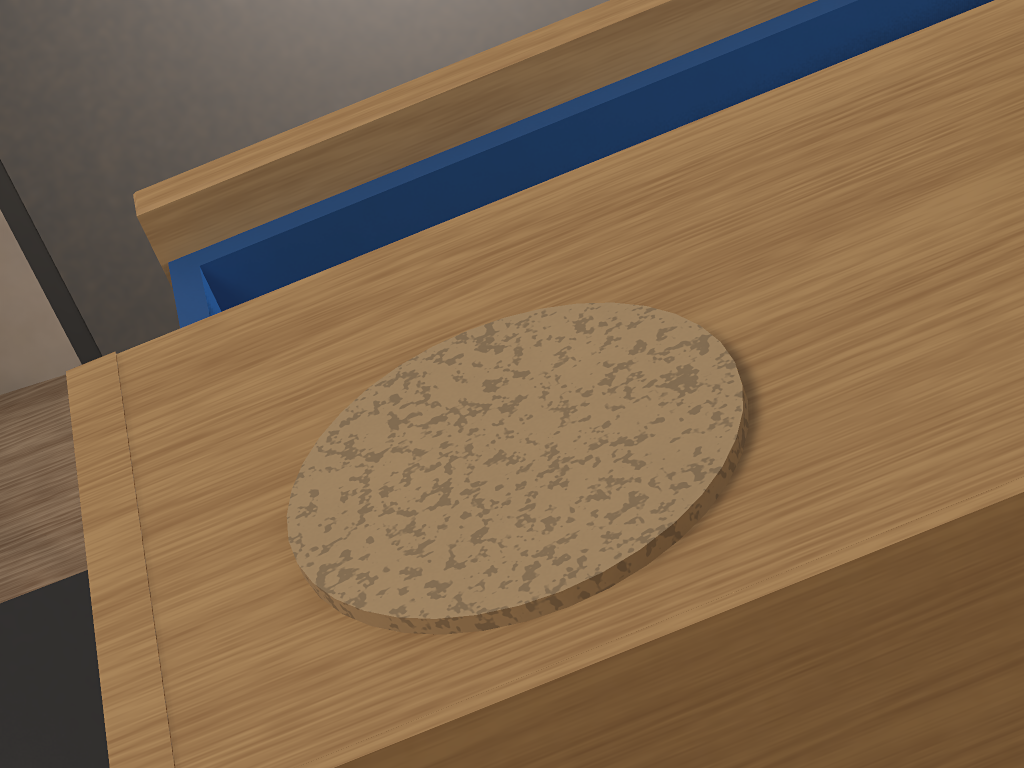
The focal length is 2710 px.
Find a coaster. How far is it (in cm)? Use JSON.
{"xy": [518, 468], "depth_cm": 52.5}
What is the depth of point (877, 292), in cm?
53.9
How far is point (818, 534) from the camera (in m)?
0.49
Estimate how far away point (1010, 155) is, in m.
0.56
